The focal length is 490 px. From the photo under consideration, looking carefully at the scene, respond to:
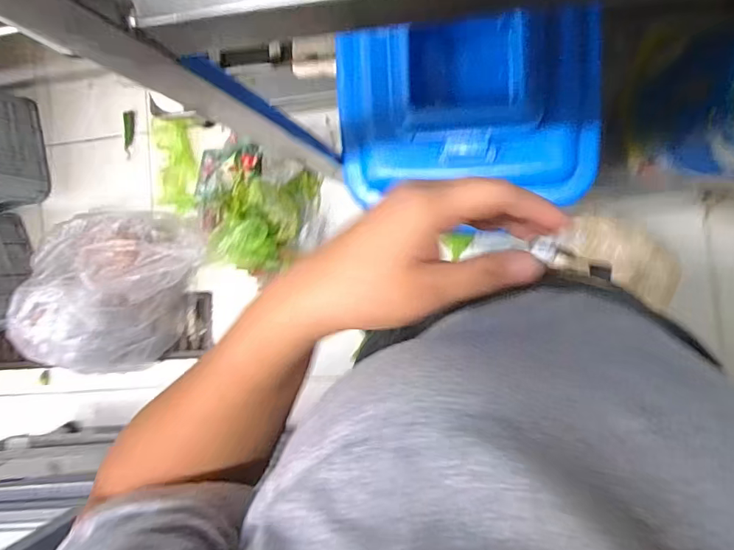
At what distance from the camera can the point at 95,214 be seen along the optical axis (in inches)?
59.23

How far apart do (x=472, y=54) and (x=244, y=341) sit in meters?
0.466

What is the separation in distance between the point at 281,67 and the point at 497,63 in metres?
0.863

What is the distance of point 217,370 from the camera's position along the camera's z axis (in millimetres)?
290

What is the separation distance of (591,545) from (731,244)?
1.419 m

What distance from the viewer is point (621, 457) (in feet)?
0.585

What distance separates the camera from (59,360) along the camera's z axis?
151.7 cm

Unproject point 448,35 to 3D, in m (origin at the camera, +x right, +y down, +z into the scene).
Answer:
(0.099, -0.290, 0.563)

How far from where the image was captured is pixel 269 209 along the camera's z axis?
56.02 inches

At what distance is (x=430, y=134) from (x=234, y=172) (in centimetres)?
104.0

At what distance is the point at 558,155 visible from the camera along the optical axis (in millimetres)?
558

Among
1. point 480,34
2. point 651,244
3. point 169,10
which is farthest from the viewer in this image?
point 651,244

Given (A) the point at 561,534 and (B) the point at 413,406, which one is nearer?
(A) the point at 561,534

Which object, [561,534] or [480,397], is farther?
[480,397]

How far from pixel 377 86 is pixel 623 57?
28.42 inches

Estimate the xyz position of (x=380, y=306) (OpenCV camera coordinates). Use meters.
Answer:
(0.008, 0.015, 0.247)

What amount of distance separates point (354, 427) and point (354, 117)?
491 mm

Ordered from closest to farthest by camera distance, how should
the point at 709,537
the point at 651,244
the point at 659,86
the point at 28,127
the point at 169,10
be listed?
the point at 709,537
the point at 169,10
the point at 659,86
the point at 651,244
the point at 28,127

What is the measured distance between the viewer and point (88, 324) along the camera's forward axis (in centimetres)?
145.0

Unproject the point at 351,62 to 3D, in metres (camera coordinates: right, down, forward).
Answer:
(-0.018, -0.271, 0.608)

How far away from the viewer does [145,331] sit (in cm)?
152.1

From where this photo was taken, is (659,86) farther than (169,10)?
Yes

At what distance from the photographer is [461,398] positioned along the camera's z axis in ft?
0.633
